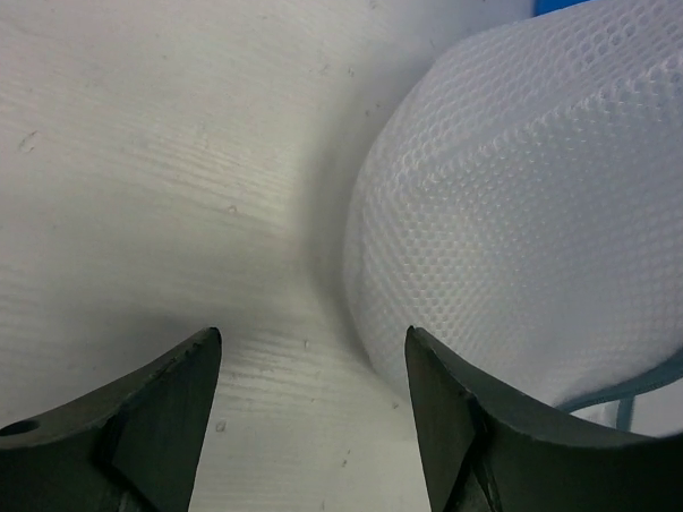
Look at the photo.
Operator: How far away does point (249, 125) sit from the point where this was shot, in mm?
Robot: 168
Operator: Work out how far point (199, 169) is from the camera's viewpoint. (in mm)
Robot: 161
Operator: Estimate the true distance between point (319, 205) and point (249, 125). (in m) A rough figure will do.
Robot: 0.04
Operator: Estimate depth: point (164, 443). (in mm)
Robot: 96
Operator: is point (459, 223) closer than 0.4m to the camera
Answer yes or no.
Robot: yes
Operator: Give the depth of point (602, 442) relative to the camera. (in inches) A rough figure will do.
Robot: 2
